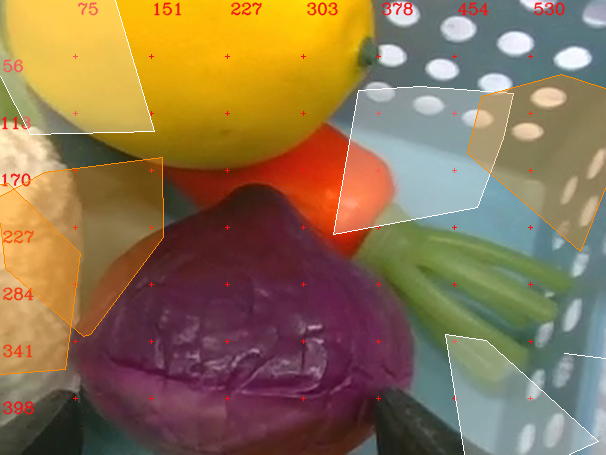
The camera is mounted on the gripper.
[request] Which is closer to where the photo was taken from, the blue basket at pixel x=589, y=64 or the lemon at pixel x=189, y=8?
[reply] The lemon.
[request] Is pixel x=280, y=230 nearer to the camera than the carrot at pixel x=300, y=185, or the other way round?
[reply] Pixel x=280, y=230.
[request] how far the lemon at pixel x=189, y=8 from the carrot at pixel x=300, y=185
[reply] 0.061 m.
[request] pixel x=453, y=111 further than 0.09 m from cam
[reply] Yes.
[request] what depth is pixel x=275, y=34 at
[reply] 0.141 m.
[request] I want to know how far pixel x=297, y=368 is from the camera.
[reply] 0.134 m.
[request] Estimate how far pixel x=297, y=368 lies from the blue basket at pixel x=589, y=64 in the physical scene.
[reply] 0.115 m.
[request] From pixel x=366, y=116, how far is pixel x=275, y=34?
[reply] 0.097 m.
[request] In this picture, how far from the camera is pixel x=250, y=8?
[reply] 0.140 m.
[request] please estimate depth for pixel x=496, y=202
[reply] 0.233 m.
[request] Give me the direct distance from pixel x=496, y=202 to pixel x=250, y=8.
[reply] 0.121 m.
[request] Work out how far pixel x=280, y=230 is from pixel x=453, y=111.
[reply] 0.092 m.
